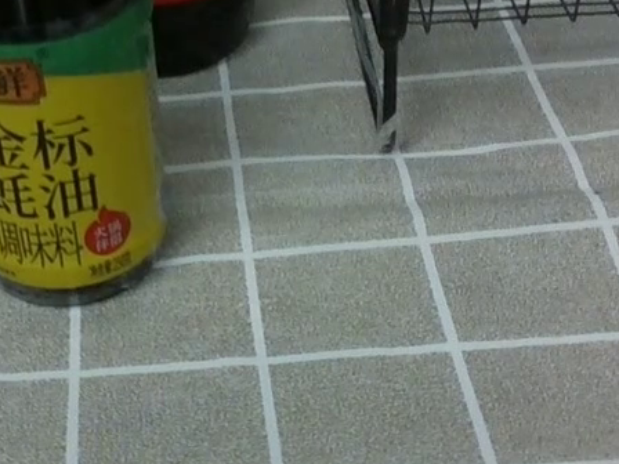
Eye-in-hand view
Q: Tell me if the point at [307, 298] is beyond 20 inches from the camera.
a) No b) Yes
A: a
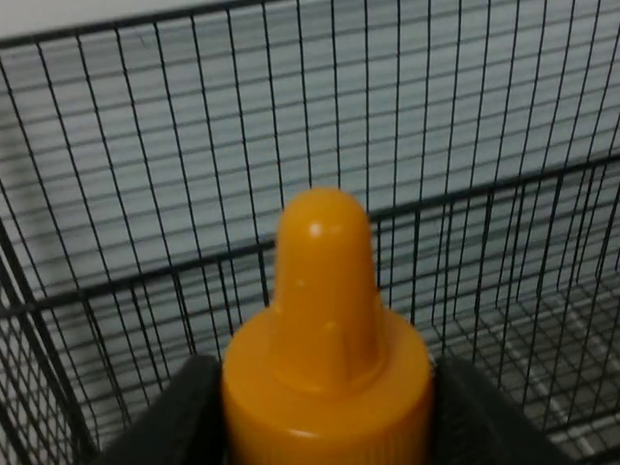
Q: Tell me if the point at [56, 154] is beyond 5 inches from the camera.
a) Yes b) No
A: a
